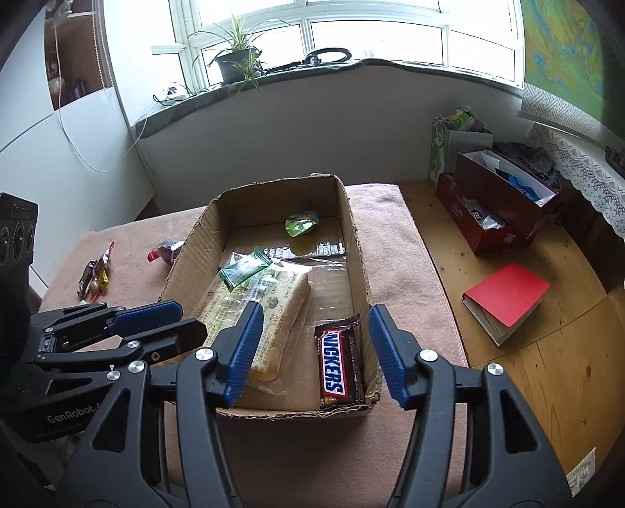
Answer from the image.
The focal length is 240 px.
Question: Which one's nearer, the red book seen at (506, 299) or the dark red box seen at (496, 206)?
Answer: red book

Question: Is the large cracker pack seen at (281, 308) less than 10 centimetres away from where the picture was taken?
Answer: no

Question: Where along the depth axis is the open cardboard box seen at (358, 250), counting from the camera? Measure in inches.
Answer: 7.5

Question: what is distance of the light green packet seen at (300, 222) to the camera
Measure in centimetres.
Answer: 28.2

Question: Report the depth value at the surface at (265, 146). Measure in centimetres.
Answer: 74.3

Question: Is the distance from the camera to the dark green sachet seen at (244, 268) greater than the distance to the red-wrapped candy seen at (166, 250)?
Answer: no

